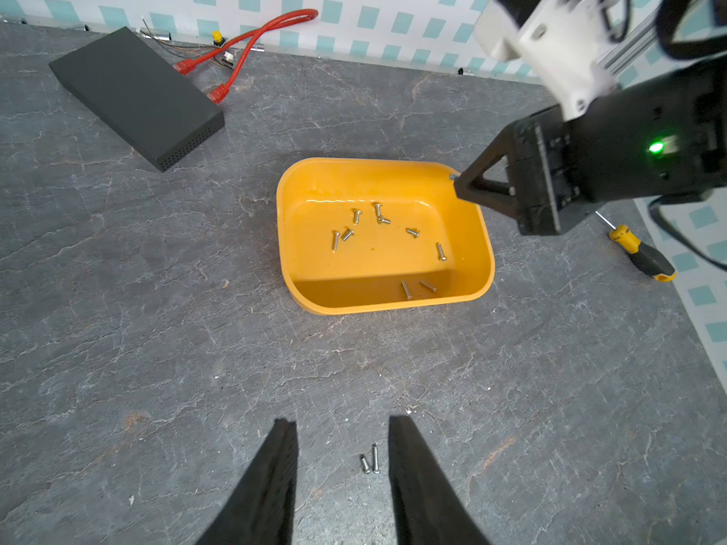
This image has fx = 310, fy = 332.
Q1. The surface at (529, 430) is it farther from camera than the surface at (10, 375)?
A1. Yes

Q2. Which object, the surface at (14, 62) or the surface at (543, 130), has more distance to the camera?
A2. The surface at (14, 62)

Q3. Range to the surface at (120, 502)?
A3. 24.3cm

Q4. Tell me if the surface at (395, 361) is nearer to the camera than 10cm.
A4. No

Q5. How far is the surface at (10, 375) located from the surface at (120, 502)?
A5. 14.1cm

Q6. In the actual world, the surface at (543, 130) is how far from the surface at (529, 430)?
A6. 34.4cm

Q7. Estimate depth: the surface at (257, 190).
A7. 36.5cm

